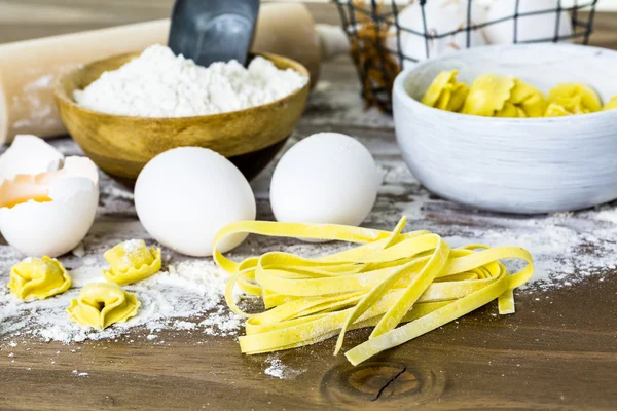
depth to the wooden bowl located at <176, 132>:
23.8 inches
pixel <122, 220> camera depth:
25.1 inches
range to the white egg located at <192, 199>:
22.4 inches
pixel <484, 140> depth (from camera):
23.2 inches
